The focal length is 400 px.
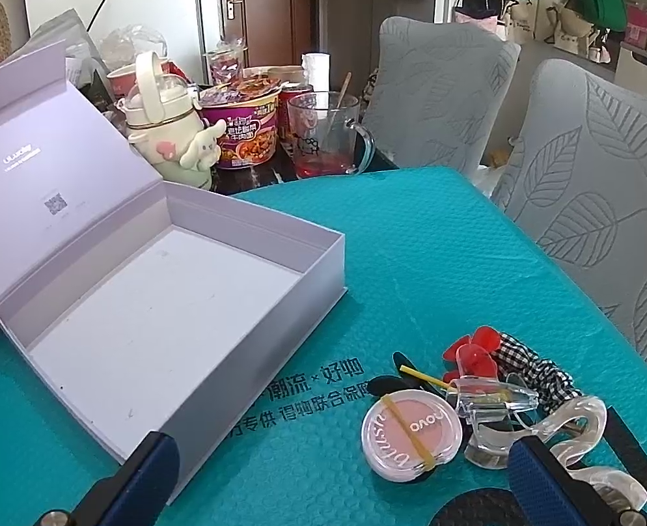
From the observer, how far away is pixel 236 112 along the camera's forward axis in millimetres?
492

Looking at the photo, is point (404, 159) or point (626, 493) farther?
point (404, 159)

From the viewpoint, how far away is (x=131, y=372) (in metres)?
0.271

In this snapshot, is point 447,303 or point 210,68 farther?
point 210,68

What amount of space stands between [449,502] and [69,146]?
46.3cm

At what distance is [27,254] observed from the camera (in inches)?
11.28

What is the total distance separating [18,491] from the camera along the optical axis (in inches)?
7.37

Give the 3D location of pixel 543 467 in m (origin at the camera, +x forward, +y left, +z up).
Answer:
(0.078, -0.055, -0.049)

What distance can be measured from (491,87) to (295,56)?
3459 mm

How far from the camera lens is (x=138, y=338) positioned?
29.5 cm

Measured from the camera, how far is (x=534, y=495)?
7.9 cm

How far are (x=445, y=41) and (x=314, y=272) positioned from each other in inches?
29.57

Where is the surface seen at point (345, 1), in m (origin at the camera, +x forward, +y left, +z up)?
(2.835, -0.160, 2.210)

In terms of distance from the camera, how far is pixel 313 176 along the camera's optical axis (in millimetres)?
486

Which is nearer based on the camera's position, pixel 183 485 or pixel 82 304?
pixel 183 485

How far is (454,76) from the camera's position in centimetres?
71.9

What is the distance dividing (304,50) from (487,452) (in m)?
4.037
